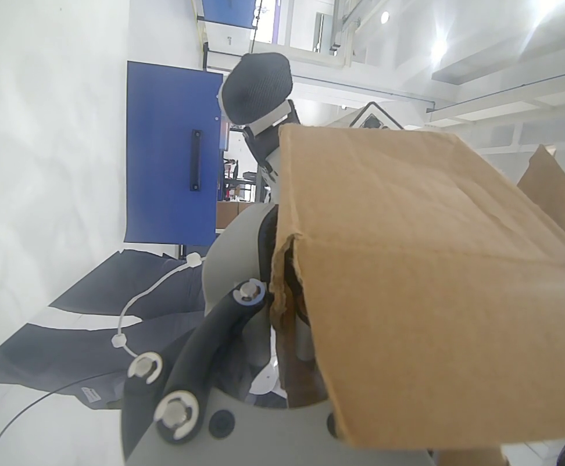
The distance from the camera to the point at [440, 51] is four hundred eighty-eight centimetres.
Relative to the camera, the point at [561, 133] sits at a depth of three hundred ninety-four centimetres.
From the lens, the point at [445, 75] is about five hundred twenty-nine centimetres away.
